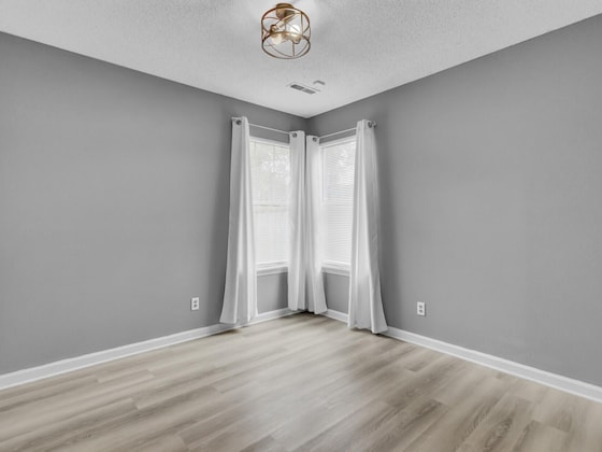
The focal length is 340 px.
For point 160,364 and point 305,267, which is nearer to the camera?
point 160,364

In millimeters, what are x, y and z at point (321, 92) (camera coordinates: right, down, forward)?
(236, -1474, 3710)

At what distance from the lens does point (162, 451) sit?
1.85 metres

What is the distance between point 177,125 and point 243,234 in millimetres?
1318

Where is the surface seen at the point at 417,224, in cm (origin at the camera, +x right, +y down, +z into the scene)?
(119, -2, 339)

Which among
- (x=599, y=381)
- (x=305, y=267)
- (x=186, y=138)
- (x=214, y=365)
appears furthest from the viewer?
(x=305, y=267)

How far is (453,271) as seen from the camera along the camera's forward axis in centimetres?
311

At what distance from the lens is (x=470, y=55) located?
287 cm

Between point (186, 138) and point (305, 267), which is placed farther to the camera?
point (305, 267)

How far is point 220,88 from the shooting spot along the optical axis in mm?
3643

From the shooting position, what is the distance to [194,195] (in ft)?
11.8

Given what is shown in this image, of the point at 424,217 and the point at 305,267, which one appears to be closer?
the point at 424,217

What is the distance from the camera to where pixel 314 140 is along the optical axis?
4.44m

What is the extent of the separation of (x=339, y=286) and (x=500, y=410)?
230cm

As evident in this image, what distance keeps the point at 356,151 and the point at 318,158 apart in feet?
2.51

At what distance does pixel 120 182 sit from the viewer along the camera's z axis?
314 cm

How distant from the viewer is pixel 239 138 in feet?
12.6

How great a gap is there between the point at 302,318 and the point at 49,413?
2.65m

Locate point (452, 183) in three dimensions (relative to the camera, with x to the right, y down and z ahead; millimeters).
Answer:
(1418, -397, 3117)

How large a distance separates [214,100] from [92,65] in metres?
1.15

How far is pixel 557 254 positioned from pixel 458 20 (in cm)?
186

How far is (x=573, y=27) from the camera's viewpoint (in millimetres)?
2389

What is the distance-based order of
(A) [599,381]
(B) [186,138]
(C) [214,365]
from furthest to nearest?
(B) [186,138] → (C) [214,365] → (A) [599,381]
